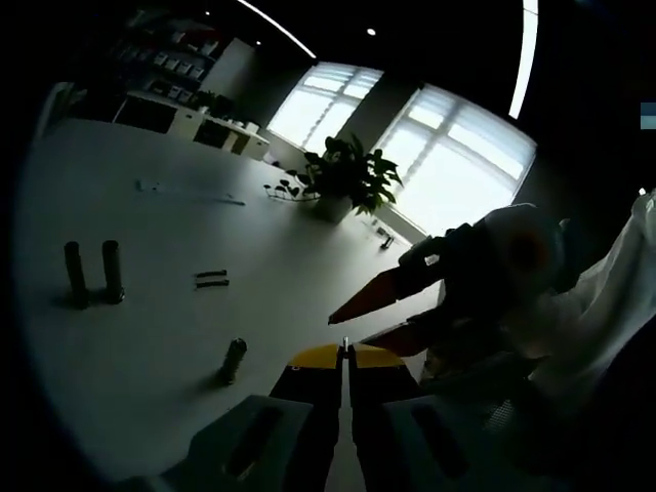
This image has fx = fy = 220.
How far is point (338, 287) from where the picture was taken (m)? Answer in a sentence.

The depth at point (338, 287) is 0.45 m.

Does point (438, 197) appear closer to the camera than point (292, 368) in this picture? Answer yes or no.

no

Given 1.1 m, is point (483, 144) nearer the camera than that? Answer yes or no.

no

